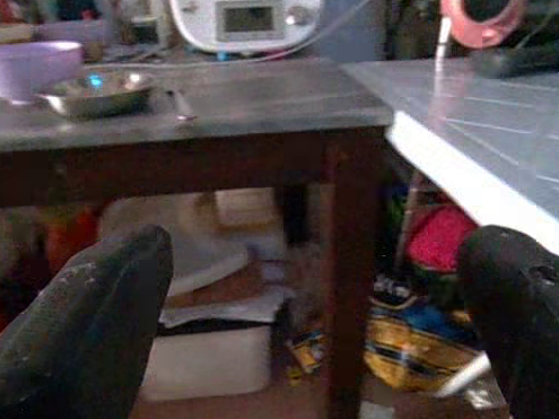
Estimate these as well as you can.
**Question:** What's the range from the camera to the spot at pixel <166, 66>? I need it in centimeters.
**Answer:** about 80.3 cm

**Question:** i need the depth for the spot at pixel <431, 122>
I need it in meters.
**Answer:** about 0.475 m

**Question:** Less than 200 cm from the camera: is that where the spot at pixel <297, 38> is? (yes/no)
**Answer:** yes

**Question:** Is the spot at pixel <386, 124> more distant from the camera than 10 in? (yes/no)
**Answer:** yes

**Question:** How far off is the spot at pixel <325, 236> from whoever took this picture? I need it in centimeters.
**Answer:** about 61.9 cm

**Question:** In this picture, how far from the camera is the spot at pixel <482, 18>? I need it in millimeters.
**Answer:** about 749 mm

